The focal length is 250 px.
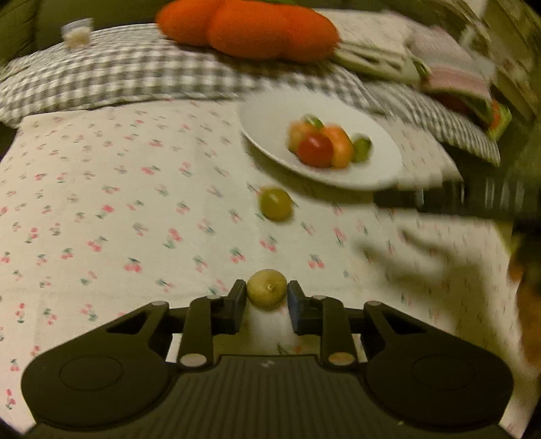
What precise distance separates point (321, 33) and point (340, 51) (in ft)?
0.694

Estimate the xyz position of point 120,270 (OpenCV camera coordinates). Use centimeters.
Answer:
(-11.6, 3.5, 17.4)

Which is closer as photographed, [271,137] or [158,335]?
[158,335]

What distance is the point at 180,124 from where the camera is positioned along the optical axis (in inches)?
11.64

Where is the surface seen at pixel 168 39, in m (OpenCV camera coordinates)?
(-0.196, -0.375, 0.370)

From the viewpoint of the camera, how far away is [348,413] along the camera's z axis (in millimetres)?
41

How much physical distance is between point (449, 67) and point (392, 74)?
0.208m

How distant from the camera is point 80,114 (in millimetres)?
283

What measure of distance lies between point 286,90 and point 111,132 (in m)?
0.254

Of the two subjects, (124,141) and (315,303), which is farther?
(124,141)

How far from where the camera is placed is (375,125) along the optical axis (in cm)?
32.8

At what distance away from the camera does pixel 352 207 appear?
262mm

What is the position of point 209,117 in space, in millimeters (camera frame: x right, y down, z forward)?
(-79, -150, 316)

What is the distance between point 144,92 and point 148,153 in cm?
13.8

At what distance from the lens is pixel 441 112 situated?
1.619 ft

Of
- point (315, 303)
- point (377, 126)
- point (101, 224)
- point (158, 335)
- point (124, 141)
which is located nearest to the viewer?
point (158, 335)

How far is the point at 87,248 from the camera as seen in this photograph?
17.7 centimetres

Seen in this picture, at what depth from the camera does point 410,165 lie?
35.8 centimetres

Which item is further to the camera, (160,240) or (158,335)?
(160,240)

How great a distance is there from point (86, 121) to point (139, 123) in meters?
0.097

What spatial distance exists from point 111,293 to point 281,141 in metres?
0.247

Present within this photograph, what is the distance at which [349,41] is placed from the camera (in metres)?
0.479

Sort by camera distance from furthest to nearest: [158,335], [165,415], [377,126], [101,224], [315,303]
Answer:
[377,126] > [101,224] > [315,303] > [158,335] > [165,415]
